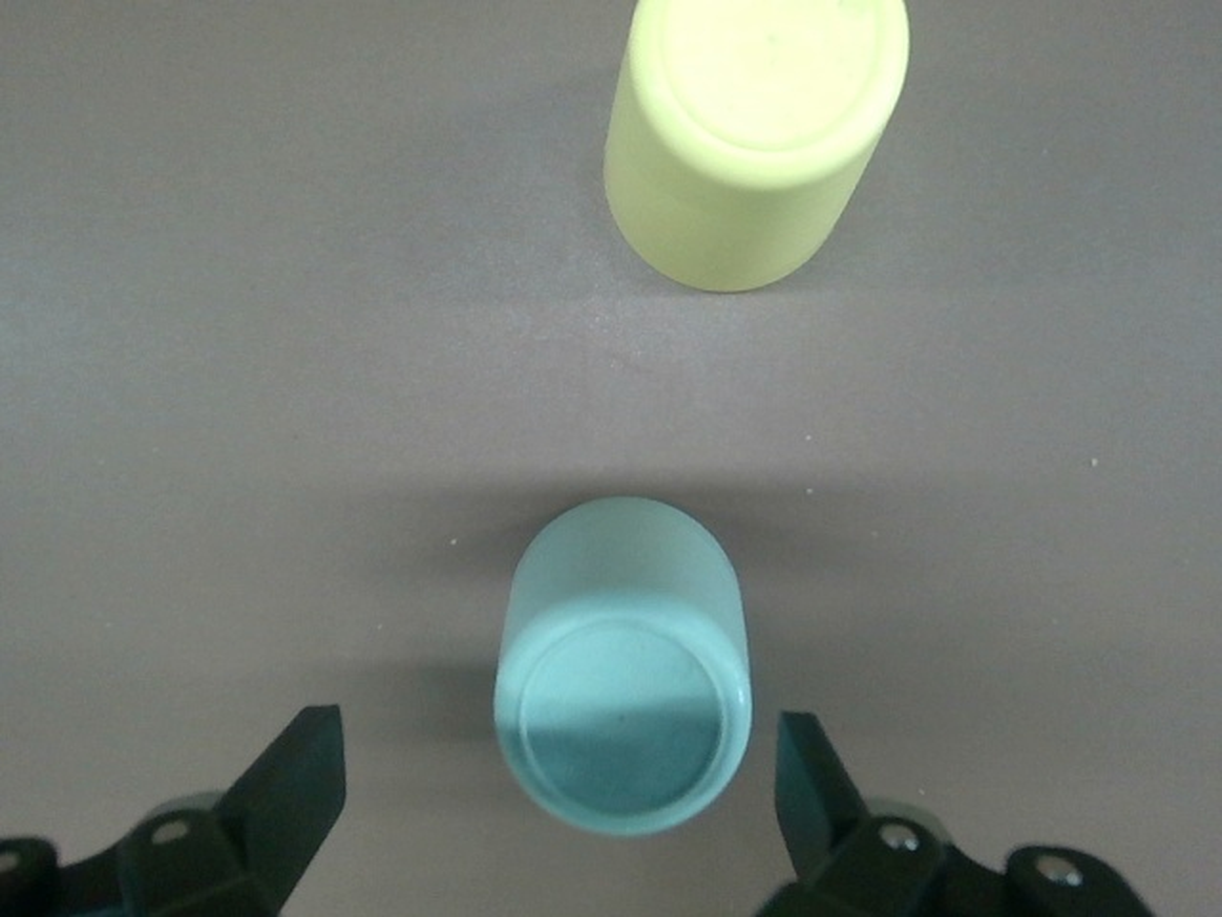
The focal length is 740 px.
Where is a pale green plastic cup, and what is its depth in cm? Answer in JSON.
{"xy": [621, 677], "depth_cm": 15.6}
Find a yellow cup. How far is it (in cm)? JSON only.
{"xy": [753, 109], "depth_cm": 14.7}
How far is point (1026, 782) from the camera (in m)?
0.237
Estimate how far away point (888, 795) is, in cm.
23.9
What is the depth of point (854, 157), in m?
0.151
